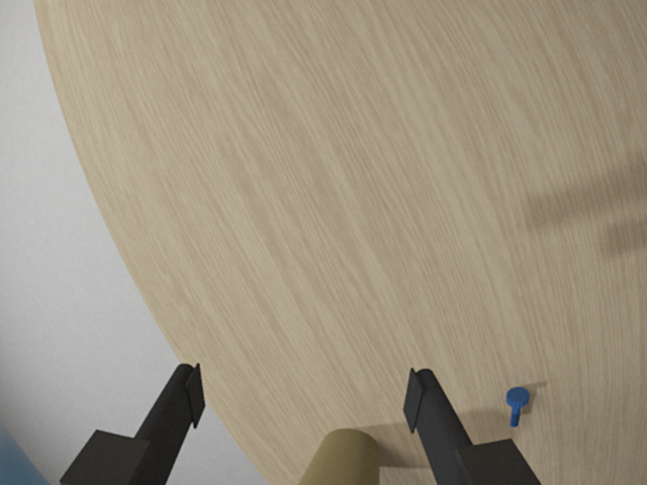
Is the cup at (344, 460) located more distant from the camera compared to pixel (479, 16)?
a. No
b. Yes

b

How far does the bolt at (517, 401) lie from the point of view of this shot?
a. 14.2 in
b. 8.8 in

b

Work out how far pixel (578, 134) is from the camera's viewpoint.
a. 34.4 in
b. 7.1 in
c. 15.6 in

b

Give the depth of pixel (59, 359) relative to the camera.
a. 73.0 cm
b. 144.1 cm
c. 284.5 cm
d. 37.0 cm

b

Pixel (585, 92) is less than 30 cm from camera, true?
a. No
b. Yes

b

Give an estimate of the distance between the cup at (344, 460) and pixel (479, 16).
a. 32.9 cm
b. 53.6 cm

a

